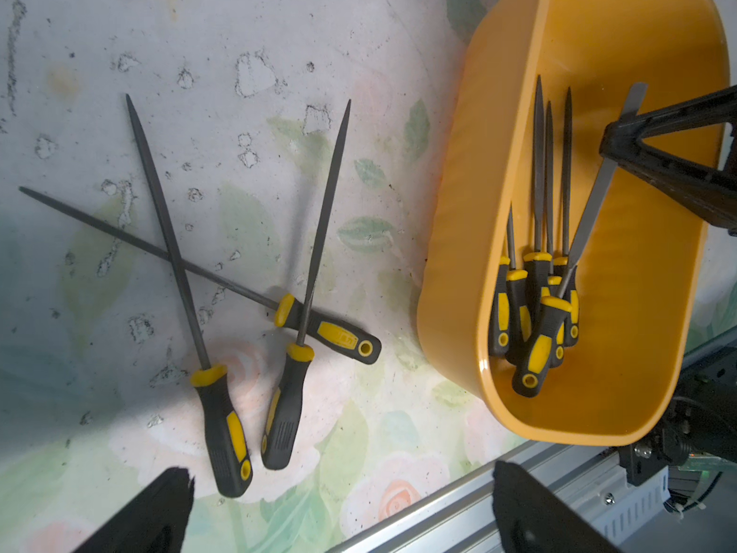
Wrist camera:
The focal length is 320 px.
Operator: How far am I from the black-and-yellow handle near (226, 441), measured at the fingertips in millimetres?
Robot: I'd put it at 74 mm.
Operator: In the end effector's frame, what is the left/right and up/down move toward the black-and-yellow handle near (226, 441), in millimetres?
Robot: It's 53 mm to the left and 37 mm down.
